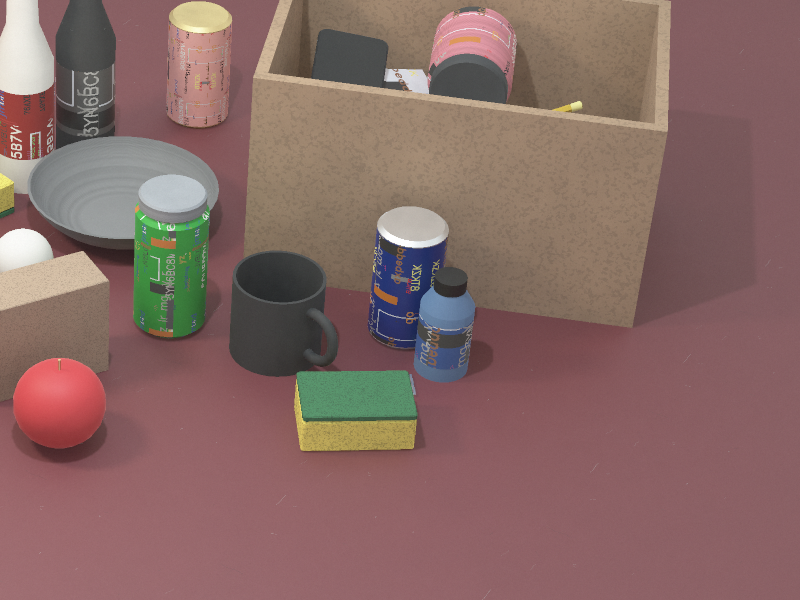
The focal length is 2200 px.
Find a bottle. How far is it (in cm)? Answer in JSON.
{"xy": [445, 327], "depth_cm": 198.8}
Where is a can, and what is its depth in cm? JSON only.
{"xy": [198, 64], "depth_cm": 230.2}
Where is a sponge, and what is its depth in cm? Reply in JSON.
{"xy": [355, 410], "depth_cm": 191.5}
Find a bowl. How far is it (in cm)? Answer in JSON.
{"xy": [107, 185], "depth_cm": 223.3}
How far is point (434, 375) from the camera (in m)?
2.021
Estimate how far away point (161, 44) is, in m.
2.494
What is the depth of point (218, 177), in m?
2.277
